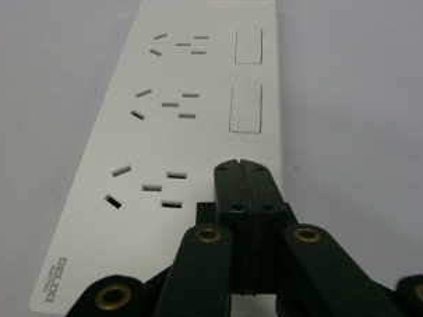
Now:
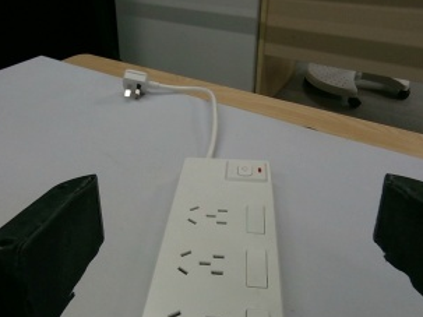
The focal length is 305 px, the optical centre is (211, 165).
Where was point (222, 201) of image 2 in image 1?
[201, 26]
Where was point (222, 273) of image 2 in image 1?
[195, 115]
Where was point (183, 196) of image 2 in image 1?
[145, 22]
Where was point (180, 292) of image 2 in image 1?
[132, 142]
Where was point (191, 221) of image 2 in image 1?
[155, 52]
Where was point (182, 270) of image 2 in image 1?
[136, 114]
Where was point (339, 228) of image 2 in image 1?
[370, 64]
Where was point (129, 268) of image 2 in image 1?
[75, 123]
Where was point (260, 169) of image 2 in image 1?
out of view
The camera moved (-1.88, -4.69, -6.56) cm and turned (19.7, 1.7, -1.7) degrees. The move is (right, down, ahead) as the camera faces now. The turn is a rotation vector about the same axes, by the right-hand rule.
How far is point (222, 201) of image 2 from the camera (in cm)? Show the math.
Match in image 1: (201, 26)
Lens distortion: small
Corrected for the turn = (201, 26) rotated by (-19.7, -1.7, 1.7) degrees = (195, 139)
Shift in y = 139 − 201 = -62 px
Pixels from centre = 139 − 165 = -26 px
Depth = (focal length × move down − pixels from centre × move ahead) ÷ shift = (305 × (-4.69) − (-26) × (-6.56)) ÷ (-62) = (-1430.45 − 170.56) ÷ (-62) = -1601.01 ÷ (-62) = 25.8 cm
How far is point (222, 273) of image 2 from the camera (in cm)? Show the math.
Match in image 1: (195, 115)
Lens distortion: small
Corrected for the turn = (195, 115) rotated by (-19.7, -1.7, 1.7) degrees = (186, 220)
Shift in y = 220 − 273 = -53 px
Pixels from centre = 220 − 165 = 55 px
Depth = (focal length × move down − pixels from centre × move ahead) ÷ shift = (305 × (-4.69) − 55 × (-6.56)) ÷ (-53) = (-1430.45 − (-360.8)) ÷ (-53) = -1069.65 ÷ (-53) = 20.2 cm
